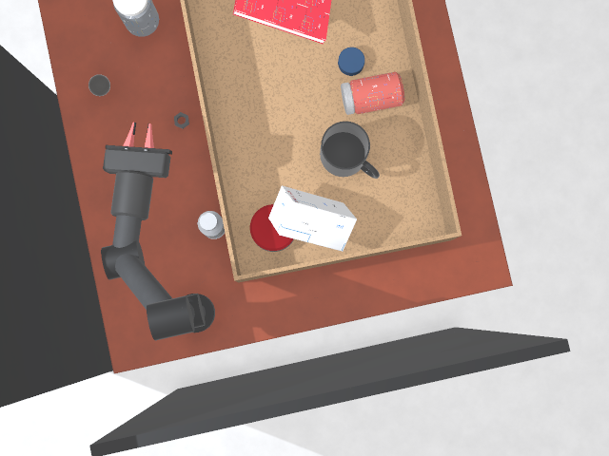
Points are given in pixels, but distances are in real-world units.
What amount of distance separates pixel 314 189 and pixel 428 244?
0.233 meters

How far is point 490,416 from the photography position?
8.841 ft

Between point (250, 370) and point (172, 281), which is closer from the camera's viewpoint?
point (172, 281)

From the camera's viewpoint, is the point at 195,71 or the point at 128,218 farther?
the point at 195,71

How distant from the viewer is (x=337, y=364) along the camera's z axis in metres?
2.228

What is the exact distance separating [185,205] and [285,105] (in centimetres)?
26.4

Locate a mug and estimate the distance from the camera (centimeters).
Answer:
[346,150], 185.4 centimeters

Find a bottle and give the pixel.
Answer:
(211, 224)

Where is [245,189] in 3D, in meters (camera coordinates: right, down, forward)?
(-0.110, -0.071, 1.851)

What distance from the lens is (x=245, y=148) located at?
1857mm

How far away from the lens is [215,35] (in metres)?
1.874

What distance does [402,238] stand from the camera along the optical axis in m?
1.845

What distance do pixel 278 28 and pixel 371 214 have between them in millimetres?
379

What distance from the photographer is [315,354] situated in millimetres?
2706

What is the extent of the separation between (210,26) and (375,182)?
0.426 meters

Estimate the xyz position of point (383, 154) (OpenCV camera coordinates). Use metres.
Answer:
(0.146, -0.137, 1.858)

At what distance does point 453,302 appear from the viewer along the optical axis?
271.9 centimetres

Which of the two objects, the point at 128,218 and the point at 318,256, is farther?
the point at 318,256

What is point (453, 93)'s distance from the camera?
187.1cm
